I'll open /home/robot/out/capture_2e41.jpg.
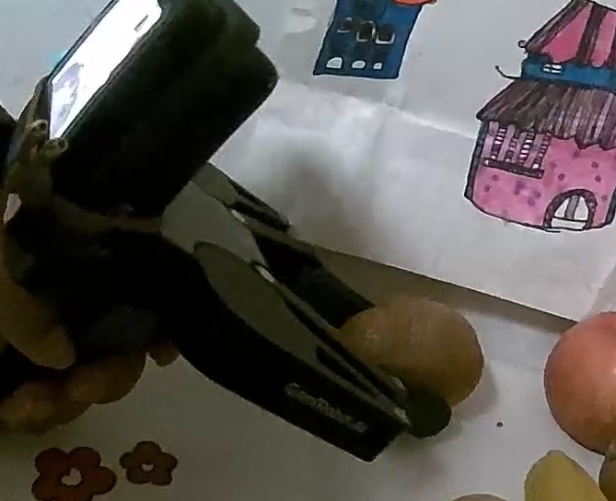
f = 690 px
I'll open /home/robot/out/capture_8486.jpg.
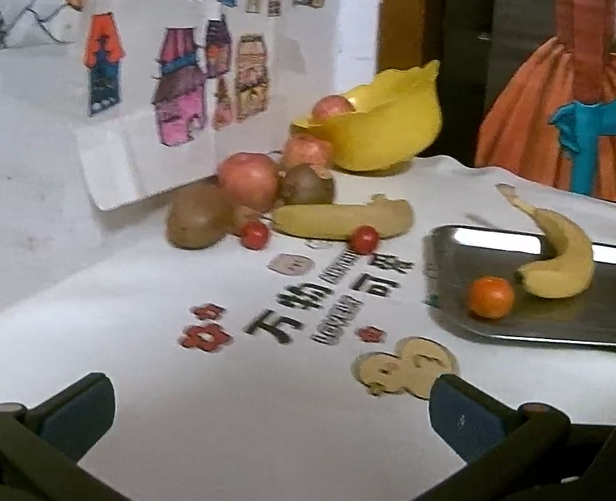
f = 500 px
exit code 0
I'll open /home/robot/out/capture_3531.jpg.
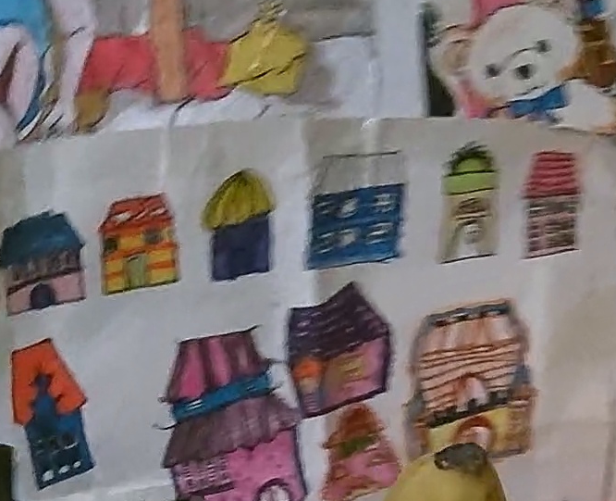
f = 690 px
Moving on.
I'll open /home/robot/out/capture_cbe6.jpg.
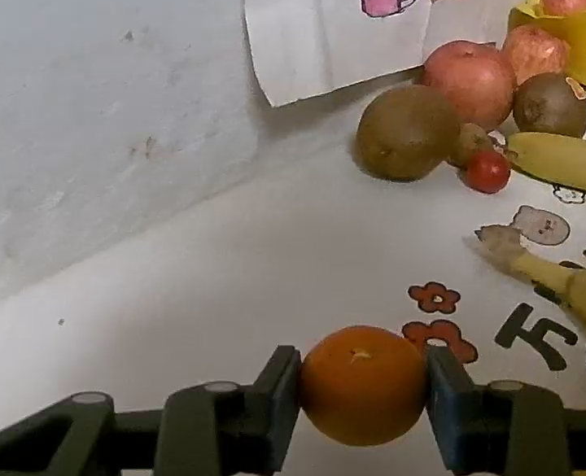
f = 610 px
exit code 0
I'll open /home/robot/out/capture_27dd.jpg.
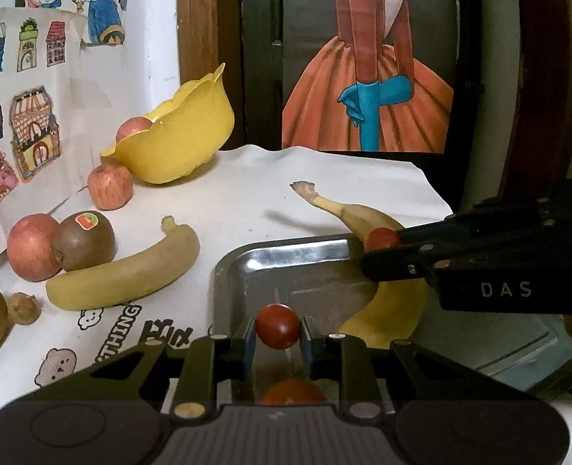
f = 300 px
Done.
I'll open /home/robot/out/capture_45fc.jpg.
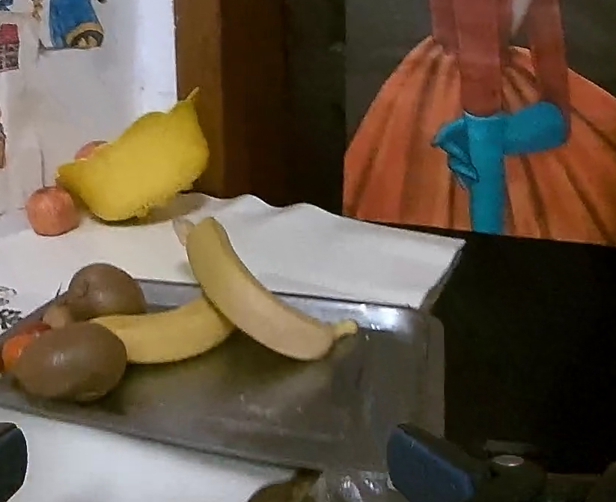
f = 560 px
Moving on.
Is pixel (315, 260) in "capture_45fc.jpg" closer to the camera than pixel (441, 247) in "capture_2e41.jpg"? No.
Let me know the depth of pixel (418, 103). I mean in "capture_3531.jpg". 36.5 centimetres.
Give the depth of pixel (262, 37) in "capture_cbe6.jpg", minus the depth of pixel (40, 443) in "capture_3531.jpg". -7.7 centimetres.
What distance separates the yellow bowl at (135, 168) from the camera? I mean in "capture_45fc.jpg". 61.6 centimetres.
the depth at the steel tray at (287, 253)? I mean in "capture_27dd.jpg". 24.9 centimetres.
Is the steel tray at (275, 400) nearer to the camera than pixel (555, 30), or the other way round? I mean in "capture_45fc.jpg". The steel tray at (275, 400).
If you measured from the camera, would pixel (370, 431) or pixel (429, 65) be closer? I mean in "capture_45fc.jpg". Pixel (370, 431).
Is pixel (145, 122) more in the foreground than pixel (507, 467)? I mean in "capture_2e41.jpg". Yes.
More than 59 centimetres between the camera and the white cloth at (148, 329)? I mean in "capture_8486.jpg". No.
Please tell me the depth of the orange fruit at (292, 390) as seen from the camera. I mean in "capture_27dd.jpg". 12.3 centimetres.
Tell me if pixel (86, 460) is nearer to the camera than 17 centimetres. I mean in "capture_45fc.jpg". No.
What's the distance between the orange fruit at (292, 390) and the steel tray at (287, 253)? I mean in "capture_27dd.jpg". 13.7 centimetres.
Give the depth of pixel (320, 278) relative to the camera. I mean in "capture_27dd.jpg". 23.6 centimetres.
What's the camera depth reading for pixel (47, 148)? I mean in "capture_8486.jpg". 30.9 centimetres.
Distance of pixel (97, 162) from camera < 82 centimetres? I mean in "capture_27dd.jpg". Yes.
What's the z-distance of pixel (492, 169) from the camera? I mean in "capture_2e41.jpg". 30.6 centimetres.
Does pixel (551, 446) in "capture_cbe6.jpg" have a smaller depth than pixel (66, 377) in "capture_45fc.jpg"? Yes.
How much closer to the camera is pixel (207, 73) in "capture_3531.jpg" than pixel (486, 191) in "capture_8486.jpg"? 30.4 centimetres.
